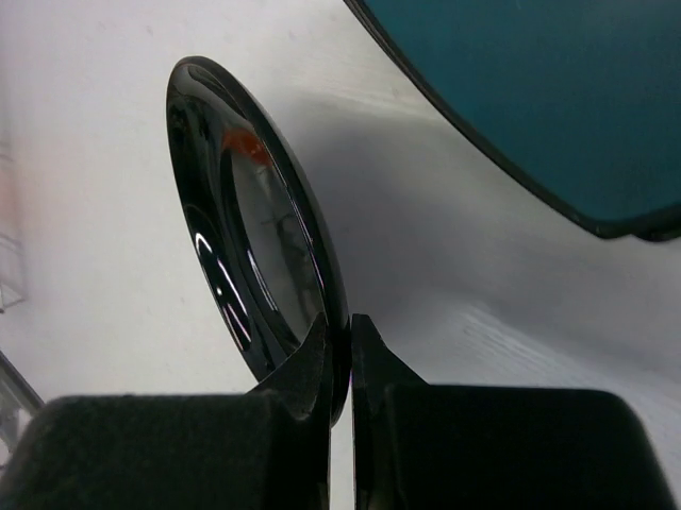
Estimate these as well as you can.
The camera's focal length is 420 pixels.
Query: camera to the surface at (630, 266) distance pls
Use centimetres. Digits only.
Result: 14.8
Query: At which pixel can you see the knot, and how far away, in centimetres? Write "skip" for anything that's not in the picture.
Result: skip
